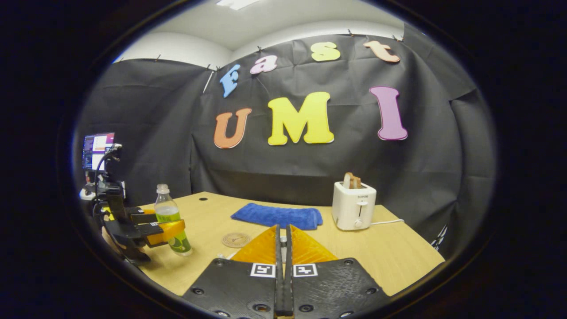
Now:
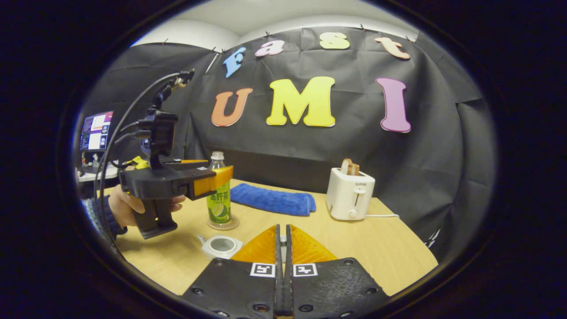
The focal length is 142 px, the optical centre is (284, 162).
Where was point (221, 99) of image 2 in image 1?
[222, 121]
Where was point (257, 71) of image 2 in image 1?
[253, 89]
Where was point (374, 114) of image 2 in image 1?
[371, 125]
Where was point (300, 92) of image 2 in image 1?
[298, 110]
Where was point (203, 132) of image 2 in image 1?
[207, 155]
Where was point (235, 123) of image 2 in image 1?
[238, 145]
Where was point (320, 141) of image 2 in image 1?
[322, 157]
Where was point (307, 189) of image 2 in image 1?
[313, 204]
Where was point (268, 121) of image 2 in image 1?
[270, 141]
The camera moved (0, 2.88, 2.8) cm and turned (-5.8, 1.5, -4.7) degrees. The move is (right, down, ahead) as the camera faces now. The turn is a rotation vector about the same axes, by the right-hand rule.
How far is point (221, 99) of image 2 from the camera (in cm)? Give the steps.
Match in image 1: (222, 121)
Lens distortion: too large to triangulate
Depth by eye ~ 88.3 cm
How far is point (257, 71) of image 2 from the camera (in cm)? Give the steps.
Match in image 1: (253, 89)
Lens distortion: too large to triangulate
Depth by eye ~ 78.3 cm
